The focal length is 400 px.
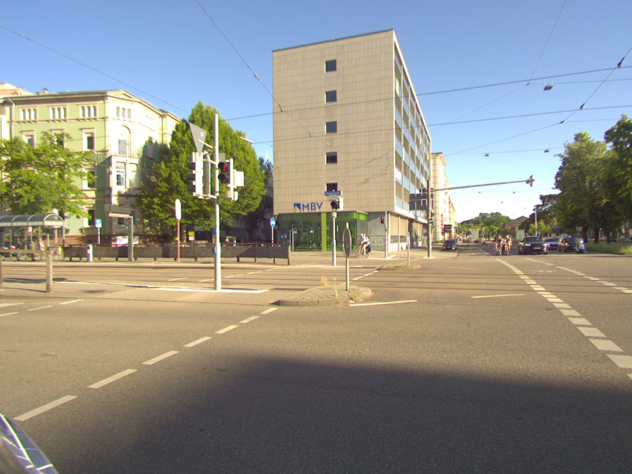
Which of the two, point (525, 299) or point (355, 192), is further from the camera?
point (355, 192)

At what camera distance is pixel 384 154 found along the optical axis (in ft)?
136

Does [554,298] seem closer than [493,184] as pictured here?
Yes

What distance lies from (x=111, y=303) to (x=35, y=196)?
32.5 metres

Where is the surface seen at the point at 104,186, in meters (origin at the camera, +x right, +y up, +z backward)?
(-21.91, 5.13, -41.84)

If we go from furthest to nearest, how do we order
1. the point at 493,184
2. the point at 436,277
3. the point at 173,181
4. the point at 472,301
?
1. the point at 173,181
2. the point at 493,184
3. the point at 436,277
4. the point at 472,301

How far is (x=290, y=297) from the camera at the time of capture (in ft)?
29.1

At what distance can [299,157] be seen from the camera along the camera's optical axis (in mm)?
44903

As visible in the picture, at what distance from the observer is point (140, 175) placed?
42425 millimetres

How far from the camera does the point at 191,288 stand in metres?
11.2

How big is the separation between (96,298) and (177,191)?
31445mm

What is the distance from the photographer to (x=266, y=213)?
78.3 m

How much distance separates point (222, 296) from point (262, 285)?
10.3 feet

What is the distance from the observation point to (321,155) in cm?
4400

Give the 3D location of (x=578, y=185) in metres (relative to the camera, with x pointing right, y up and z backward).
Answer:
(45.64, 8.63, -67.76)

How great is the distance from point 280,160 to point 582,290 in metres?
38.9

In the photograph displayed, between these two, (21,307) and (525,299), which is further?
(21,307)

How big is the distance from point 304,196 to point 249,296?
3606 cm

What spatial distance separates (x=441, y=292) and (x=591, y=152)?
234 ft

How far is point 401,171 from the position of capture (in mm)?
48083

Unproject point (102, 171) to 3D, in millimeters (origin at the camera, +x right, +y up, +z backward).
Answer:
(-22111, 6638, -41838)

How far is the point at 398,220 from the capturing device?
48149 millimetres

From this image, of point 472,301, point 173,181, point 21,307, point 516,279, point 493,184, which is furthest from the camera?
point 173,181
